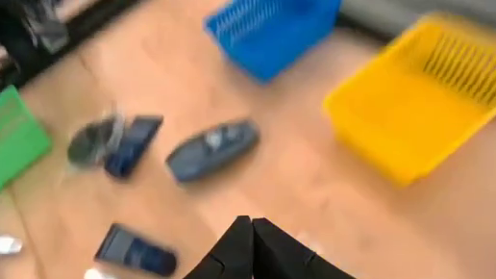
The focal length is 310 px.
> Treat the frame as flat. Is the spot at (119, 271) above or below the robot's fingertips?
below
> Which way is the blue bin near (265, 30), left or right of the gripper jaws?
right
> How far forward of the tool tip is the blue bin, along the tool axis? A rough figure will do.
16 inches
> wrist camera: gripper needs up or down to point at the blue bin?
up
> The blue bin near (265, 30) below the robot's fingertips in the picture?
no
